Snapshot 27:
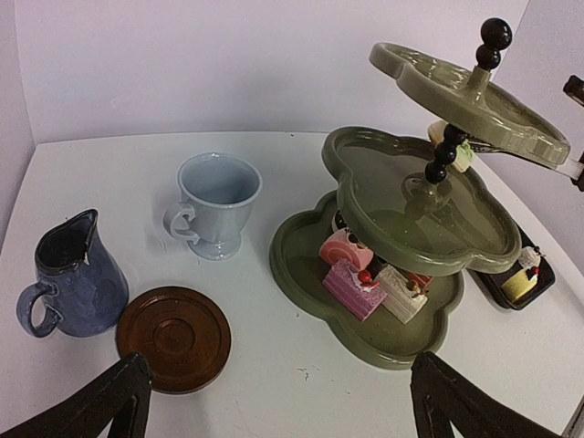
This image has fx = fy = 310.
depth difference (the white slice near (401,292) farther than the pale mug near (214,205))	5.2 cm
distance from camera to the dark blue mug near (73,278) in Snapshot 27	20.9 cm
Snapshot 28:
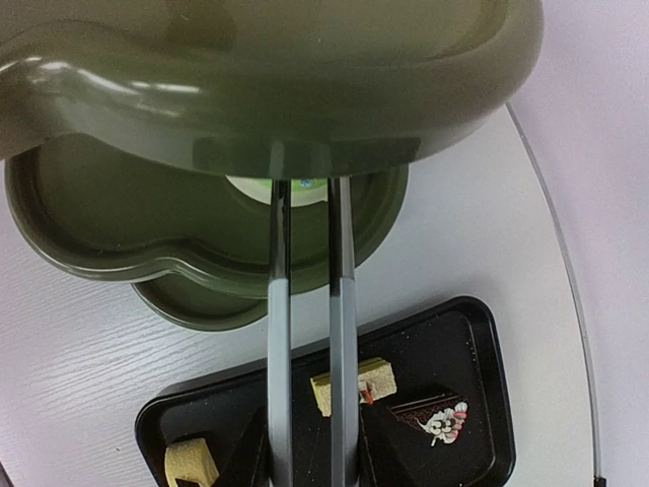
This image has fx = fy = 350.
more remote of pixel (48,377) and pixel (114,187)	Pixel (48,377)
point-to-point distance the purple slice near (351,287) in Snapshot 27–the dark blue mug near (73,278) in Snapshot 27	27.1 cm
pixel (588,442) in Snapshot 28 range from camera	34.3 cm
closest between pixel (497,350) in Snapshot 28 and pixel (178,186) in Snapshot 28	Pixel (178,186) in Snapshot 28
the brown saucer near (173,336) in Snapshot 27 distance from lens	26.6 cm
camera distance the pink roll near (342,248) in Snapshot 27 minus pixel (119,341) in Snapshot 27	11.4 cm
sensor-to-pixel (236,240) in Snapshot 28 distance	15.3 cm
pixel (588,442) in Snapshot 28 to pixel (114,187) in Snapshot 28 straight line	62.0 cm
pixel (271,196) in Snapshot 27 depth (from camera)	45.2 cm
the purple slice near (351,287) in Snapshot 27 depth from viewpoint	32.3 cm
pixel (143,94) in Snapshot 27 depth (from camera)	45.7 cm
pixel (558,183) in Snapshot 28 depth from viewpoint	33.7 cm
